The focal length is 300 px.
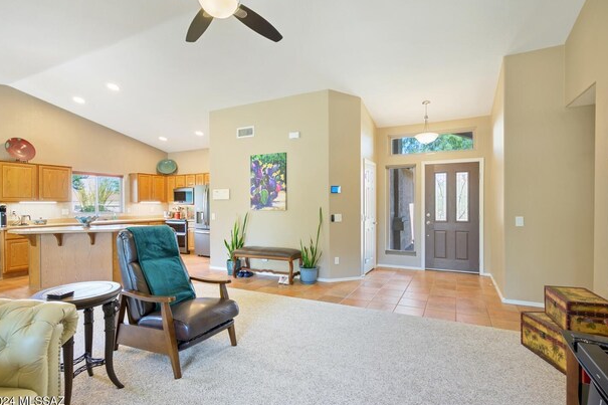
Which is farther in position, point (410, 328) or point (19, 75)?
point (19, 75)

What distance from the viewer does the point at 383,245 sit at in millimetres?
6420

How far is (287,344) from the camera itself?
280 cm

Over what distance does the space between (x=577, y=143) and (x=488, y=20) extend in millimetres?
1764

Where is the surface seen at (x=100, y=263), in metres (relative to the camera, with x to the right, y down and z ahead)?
(-3.29, 0.99, 4.82)

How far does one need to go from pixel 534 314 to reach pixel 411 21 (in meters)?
3.22

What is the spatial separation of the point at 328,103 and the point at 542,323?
3952 millimetres

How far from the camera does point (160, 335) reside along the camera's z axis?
228 cm

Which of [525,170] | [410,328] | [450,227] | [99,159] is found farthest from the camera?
[99,159]

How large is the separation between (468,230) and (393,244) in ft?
4.76

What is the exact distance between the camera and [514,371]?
233cm

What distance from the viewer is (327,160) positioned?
5.01m

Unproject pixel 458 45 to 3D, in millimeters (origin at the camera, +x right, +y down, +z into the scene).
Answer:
(1888, -1912, 3720)

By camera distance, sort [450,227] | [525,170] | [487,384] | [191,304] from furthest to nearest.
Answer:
[450,227]
[525,170]
[191,304]
[487,384]

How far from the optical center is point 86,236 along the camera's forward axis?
188 inches

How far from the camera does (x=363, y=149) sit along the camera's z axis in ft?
17.9

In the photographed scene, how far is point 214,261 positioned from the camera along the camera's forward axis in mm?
6093

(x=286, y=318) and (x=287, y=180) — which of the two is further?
(x=287, y=180)

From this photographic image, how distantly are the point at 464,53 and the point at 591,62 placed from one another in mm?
1310

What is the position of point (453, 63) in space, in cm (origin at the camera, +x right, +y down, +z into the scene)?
(201, -186, 408)

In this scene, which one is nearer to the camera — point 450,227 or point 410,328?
point 410,328

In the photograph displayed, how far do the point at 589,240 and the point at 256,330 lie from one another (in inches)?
154

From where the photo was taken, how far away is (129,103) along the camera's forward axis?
6.08 metres
